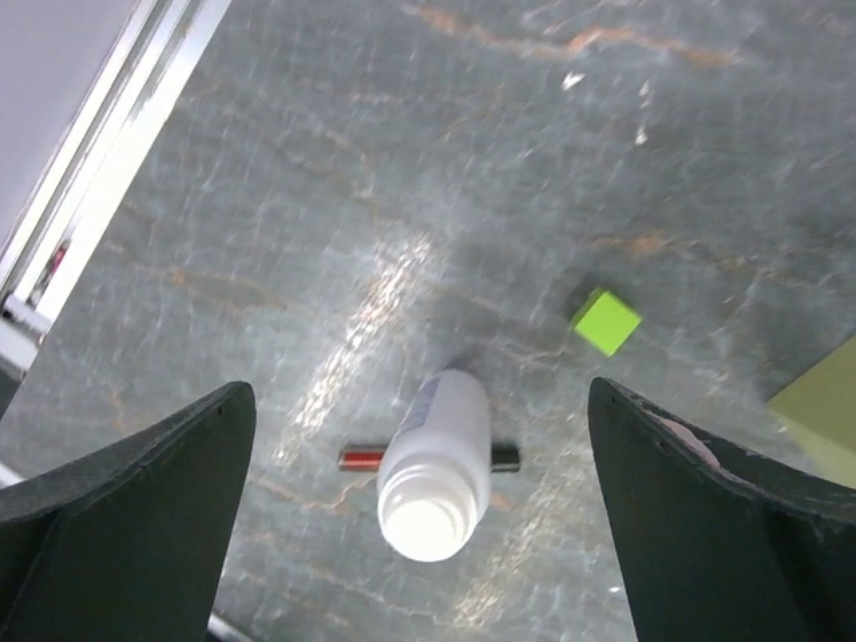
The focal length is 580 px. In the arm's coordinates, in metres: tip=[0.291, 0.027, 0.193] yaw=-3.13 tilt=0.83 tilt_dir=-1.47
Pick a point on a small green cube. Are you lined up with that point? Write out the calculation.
Small green cube: pixel (603, 321)
Where the gripper would land if it went straight down: (452, 335)
Gap right in the picture ≈ 0.079 m
Gap up in the picture ≈ 0.010 m
Picture right, in the arm's axes = (cos(yaw), sin(yaw)) = (cos(-3.13), sin(-3.13)) = (-1.000, -0.012)
Picture up, in the arm's axes = (-sin(yaw), cos(yaw)) = (0.012, -1.000)
Move = gap right × picture right + gap up × picture up = 0.079 × (-1.000, -0.012) + 0.010 × (0.012, -1.000) = (-0.079, -0.011) m
Goal = tip + move = (0.291, 0.027) + (-0.079, -0.011) = (0.212, 0.016) m
Distance to move = √((-0.079)² + (-0.011)²) = 0.080 m
Lined up (within 0.02 m)? 0.080 ≥ 0.02, so no
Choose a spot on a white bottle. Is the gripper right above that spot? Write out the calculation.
White bottle: pixel (435, 484)
Where the gripper would land if it went straight down: (452, 335)
Gap right in the picture ≈ 0.001 m
Gap up in the picture ≈ -0.036 m
Picture right, in the arm's axes = (cos(yaw), sin(yaw)) = (cos(-3.13), sin(-3.13)) = (-1.000, -0.012)
Picture up, in the arm's axes = (-sin(yaw), cos(yaw)) = (0.012, -1.000)
Move = gap right × picture right + gap up × picture up = 0.001 × (-1.000, -0.012) + (-0.036) × (0.012, -1.000) = (-0.001, 0.036) m
Goal = tip + move = (0.291, 0.027) + (-0.001, 0.036) = (0.290, 0.063) m
Distance to move = √((-0.001)² + 0.036²) = 0.036 m
Lined up (within 0.02 m)? 0.036 ≥ 0.02, so no
